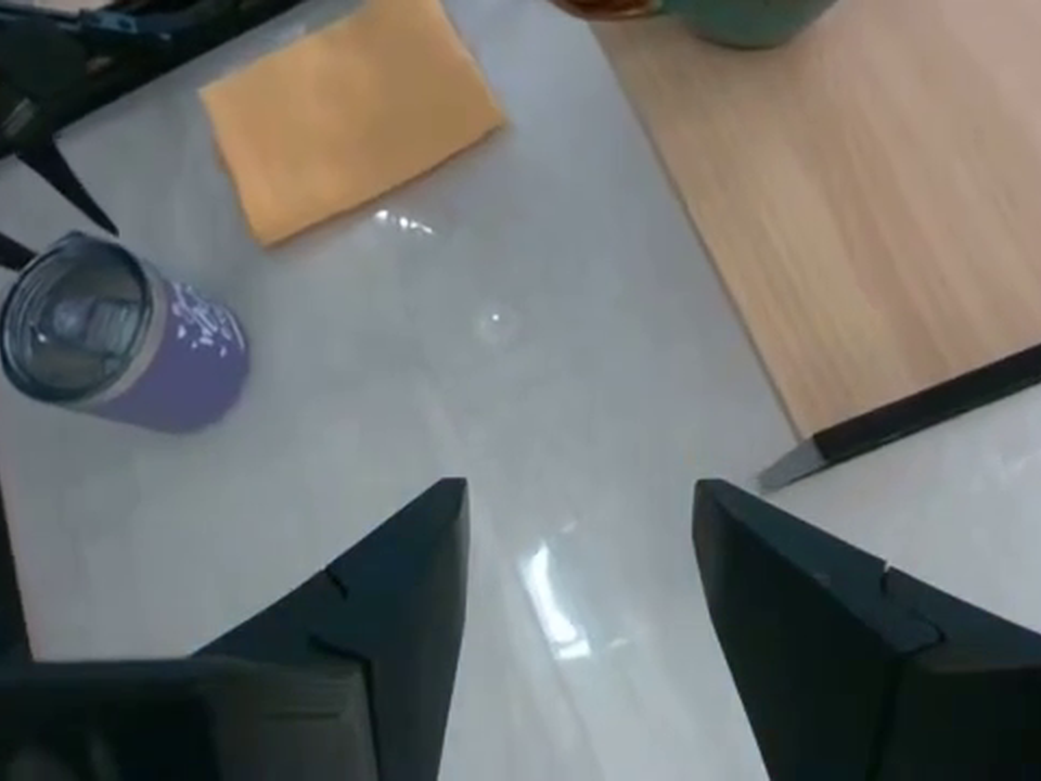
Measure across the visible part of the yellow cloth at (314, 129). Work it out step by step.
True size ≈ 18.5 cm
Edge pixels: (230, 175), (465, 49)
Size in the image = sqrt((465 - 230)^2 + (175 - 49)^2) = 267 px
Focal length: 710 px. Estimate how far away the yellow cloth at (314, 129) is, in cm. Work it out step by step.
Depth = focal length * true size / size in the image = 710 * 18.5 / 267 = 49.2 cm
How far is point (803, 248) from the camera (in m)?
0.29
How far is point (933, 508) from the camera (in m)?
0.40
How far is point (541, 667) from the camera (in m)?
0.41
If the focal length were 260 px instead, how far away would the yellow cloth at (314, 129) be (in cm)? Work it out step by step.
Depth = focal length * true size / size in the image = 260 * 18.5 / 267 = 18.0 cm
